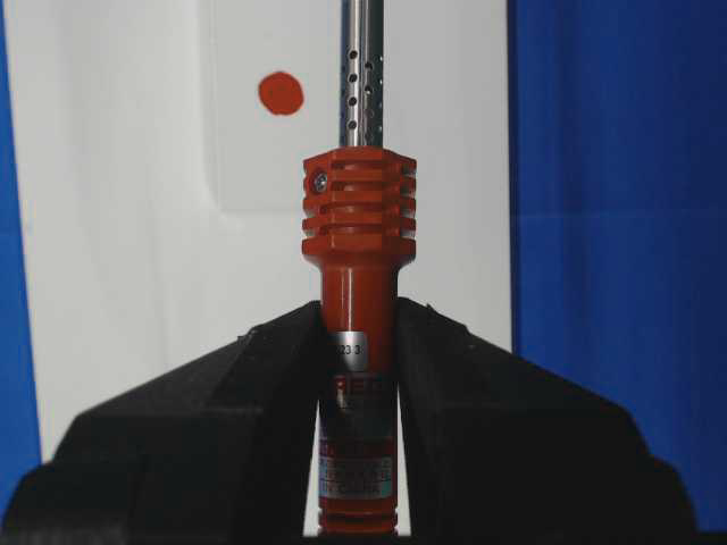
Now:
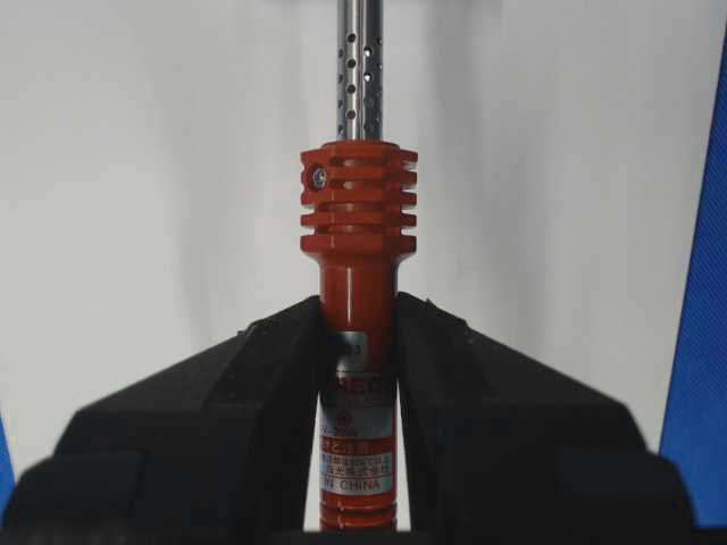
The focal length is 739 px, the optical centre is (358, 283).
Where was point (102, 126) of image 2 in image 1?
[126, 275]
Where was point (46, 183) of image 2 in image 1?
[87, 312]
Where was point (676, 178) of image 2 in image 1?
[501, 298]
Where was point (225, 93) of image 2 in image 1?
[205, 252]
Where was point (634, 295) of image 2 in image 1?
hidden
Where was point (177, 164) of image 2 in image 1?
[173, 297]
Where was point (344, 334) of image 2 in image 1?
moved
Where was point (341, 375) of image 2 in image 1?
moved
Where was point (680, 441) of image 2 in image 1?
hidden
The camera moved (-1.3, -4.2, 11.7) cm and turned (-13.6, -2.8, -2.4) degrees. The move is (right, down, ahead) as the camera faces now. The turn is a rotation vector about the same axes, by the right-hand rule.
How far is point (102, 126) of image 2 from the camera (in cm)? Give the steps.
In image 1: (126, 275)
Lens distortion: small
Corrected for the turn = (126, 275) rotated by (13.6, 2.8, 2.4) degrees = (163, 88)
Parallax in x = 163 - 102 = 61 px
Pixels from centre = 163 - 358 = -195 px
Depth = (focal length * move right - pixels from centre * move ahead) / parallax = (739 * (-1.3) - (-195) * 11.7) / 61 = (-960.7 - (-2281.5)) / 61 = 1320.8 / 61 = 21.7 cm
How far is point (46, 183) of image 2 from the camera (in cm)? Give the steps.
In image 1: (87, 312)
Lens distortion: small
Corrected for the turn = (87, 312) rotated by (13.6, 2.8, 2.4) degrees = (125, 125)
Parallax in x = 125 - 46 = 79 px
Pixels from centre = 125 - 358 = -233 px
Depth = (focal length * move right - pixels from centre * move ahead) / parallax = (739 * (-1.3) - (-233) * 11.7) / 79 = (-960.7 - (-2726.1)) / 79 = 1765.4 / 79 = 22.3 cm
